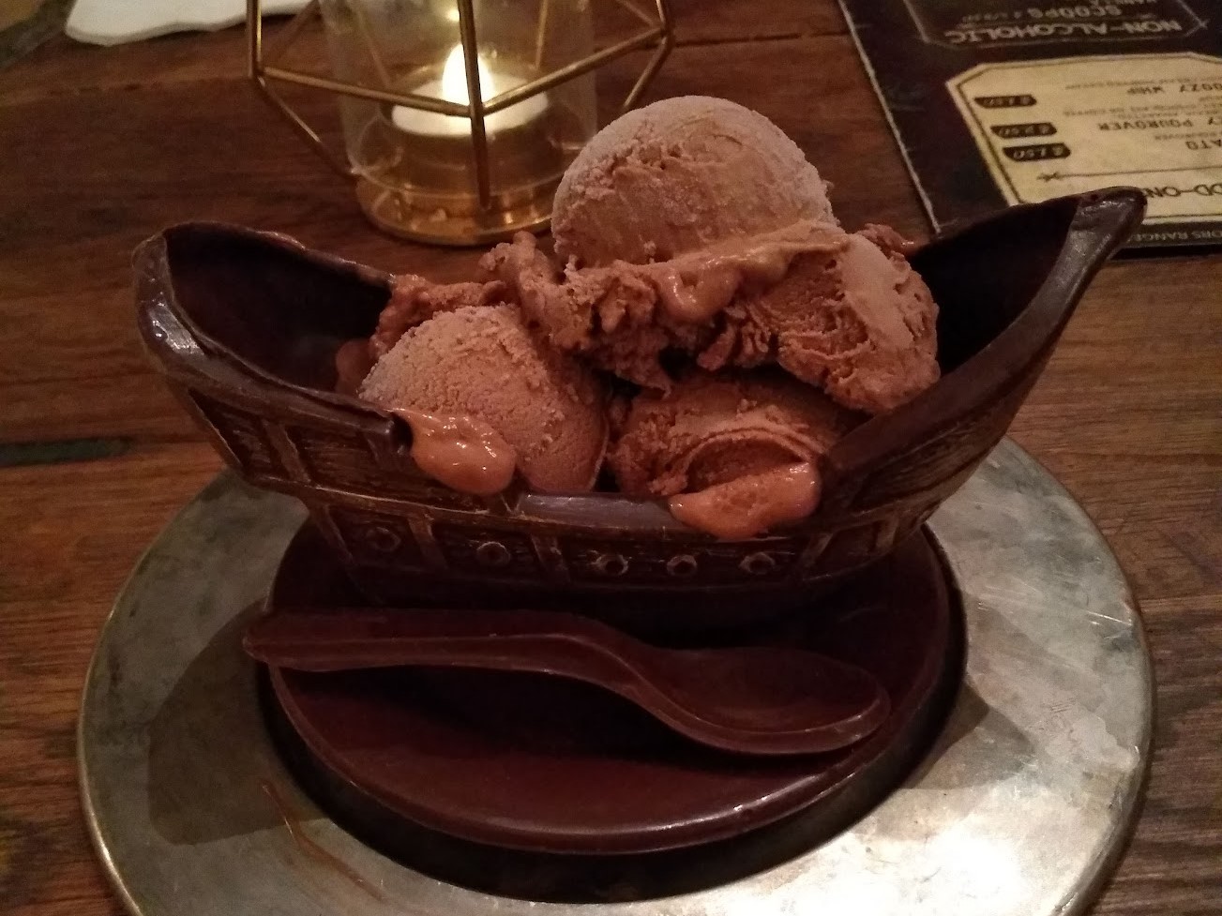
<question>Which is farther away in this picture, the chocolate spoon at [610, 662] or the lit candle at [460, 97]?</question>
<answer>The more distant is the lit candle.</answer>
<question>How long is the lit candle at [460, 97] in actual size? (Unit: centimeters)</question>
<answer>4.3 cm end to end.</answer>
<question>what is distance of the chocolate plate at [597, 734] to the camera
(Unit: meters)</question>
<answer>I'd say 0.291 m.</answer>
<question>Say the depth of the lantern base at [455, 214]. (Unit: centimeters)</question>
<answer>I'd estimate 46.2 cm.</answer>
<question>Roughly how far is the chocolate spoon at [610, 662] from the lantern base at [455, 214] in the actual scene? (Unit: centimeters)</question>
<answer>Straight line: 21.0 cm.</answer>
